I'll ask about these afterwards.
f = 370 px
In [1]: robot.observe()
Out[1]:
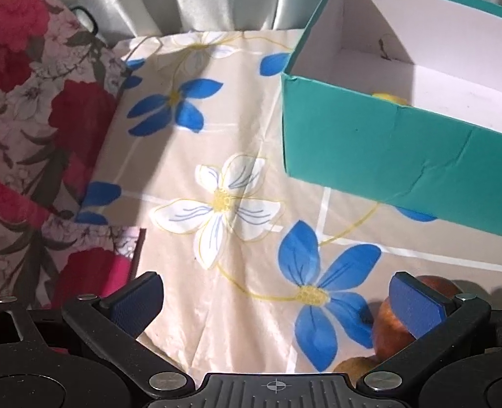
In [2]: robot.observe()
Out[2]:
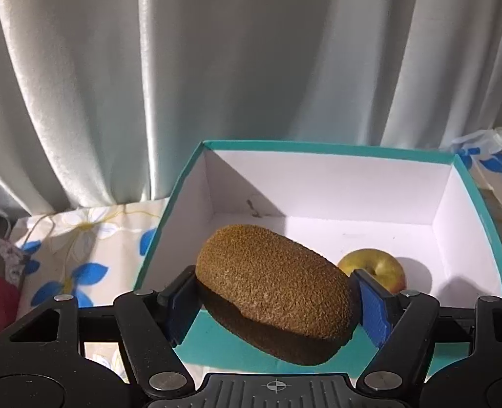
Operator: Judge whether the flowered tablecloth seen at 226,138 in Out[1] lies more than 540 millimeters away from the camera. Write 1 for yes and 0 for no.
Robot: 0
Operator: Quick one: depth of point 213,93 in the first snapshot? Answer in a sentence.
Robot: The z-distance from the camera to point 213,93 in the first snapshot is 379 millimeters.
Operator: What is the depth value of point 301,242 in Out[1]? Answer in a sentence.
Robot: Relative to the camera, point 301,242 in Out[1] sits at a depth of 280 millimeters.
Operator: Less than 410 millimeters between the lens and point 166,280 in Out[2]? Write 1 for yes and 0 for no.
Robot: 1
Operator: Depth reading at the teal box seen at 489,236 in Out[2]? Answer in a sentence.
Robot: The camera depth at the teal box seen at 489,236 in Out[2] is 270 millimeters.
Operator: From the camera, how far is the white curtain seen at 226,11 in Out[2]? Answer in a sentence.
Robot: The z-distance from the camera to the white curtain seen at 226,11 in Out[2] is 348 millimeters.
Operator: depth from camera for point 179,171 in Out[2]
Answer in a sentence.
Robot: The distance between the lens and point 179,171 in Out[2] is 468 millimeters.
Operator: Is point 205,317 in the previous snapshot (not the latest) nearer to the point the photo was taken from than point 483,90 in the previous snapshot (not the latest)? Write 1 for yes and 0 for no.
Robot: 1
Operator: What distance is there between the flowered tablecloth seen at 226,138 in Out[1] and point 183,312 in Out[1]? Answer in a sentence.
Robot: Measured point to point, the flowered tablecloth seen at 226,138 in Out[1] and point 183,312 in Out[1] are 162 millimeters apart.
